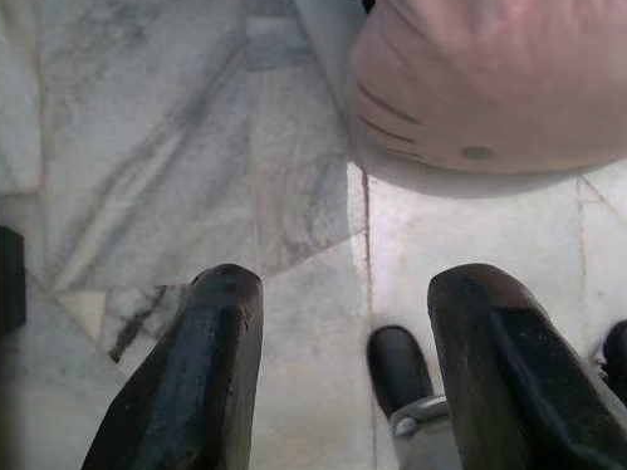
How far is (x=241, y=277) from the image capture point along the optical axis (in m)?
0.09

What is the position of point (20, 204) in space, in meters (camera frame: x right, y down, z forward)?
(-0.394, -0.041, 0.676)

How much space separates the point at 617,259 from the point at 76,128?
2.344ft

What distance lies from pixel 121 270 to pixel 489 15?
1.709 ft

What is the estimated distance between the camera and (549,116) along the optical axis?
16.43 inches

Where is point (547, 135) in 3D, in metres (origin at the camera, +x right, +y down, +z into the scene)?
(0.205, -0.088, 0.446)

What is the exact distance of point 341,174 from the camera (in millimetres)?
646

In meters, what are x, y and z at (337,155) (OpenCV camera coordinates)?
(0.030, -0.101, 0.648)

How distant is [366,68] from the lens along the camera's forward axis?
446 millimetres

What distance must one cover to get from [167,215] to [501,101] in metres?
0.43

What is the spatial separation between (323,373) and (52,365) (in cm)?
35.8

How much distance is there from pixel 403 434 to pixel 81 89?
0.61m

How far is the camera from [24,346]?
0.66m

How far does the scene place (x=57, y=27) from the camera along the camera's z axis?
692 mm

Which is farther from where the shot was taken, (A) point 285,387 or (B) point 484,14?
(A) point 285,387

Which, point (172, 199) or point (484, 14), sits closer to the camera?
point (484, 14)

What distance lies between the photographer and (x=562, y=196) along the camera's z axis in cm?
62.6

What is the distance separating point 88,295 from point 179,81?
1.006ft

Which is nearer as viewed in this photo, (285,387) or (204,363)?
(204,363)

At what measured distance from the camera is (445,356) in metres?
0.10

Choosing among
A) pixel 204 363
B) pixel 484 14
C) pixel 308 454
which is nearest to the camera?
pixel 204 363

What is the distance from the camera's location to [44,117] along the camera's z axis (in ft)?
2.24

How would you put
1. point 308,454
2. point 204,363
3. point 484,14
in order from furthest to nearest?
point 308,454 > point 484,14 > point 204,363
